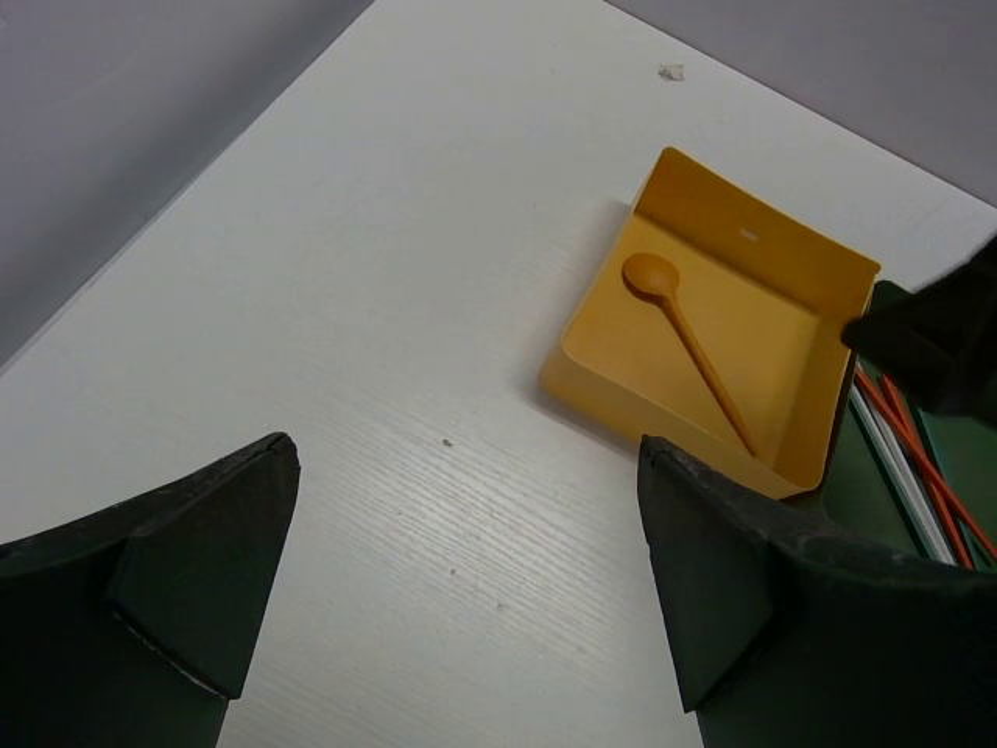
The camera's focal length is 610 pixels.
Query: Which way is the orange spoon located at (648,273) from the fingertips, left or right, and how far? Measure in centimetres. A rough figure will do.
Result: Right by 13 cm
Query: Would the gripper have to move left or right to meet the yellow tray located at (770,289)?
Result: Right
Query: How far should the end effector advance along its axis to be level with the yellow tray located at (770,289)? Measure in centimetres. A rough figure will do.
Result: 29 cm
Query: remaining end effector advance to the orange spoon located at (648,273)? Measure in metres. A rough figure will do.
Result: 0.28 m
